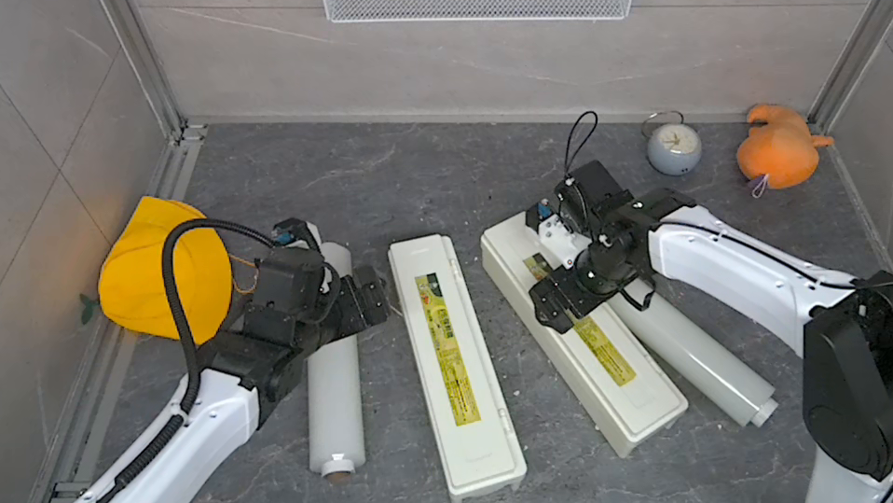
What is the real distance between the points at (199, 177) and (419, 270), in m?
0.480
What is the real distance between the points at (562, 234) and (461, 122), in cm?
45.2
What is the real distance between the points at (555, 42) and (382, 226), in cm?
42.6
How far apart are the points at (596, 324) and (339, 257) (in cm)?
38.3
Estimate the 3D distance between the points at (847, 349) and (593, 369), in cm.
39.3
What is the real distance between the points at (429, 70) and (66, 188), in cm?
58.1
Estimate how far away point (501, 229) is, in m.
0.971
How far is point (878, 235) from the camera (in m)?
1.128
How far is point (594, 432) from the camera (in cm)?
87.6
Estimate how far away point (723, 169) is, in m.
1.160
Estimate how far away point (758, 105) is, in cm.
123.5
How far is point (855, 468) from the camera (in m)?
0.507
